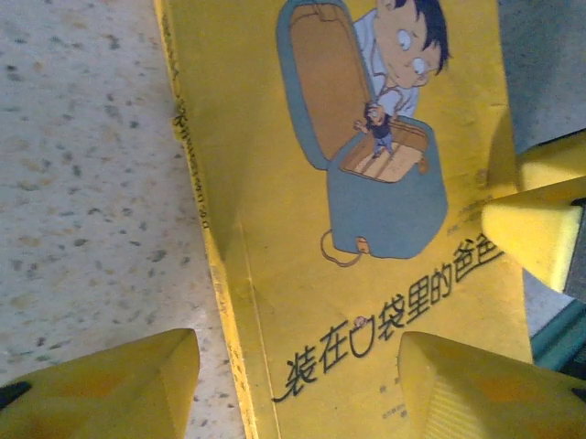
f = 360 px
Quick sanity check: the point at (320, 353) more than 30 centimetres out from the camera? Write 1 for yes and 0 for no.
0
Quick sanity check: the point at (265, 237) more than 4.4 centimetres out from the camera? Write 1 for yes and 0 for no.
1
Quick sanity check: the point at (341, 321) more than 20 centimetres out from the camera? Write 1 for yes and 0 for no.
0
